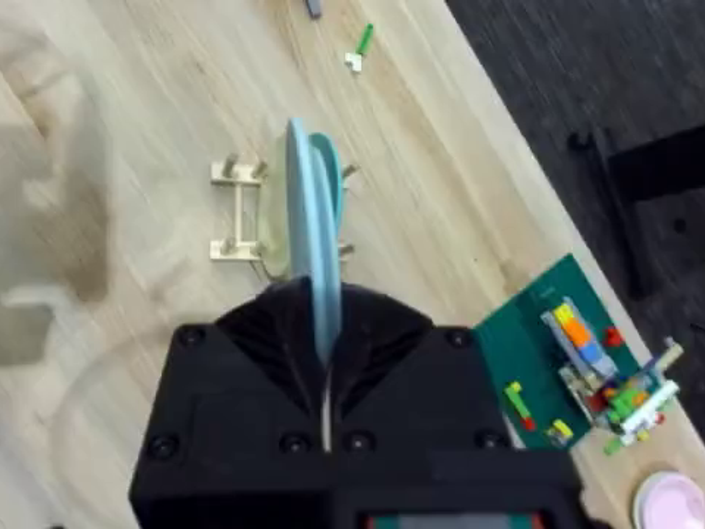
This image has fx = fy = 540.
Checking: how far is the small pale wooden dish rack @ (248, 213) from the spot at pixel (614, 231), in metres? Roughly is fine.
1.52 m
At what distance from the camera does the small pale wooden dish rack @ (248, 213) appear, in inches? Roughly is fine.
19 in
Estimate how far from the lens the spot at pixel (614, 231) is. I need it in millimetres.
1697 mm
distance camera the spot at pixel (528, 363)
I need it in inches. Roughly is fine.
22 in
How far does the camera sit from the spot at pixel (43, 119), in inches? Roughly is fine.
17 in
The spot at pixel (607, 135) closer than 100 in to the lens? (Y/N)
Y
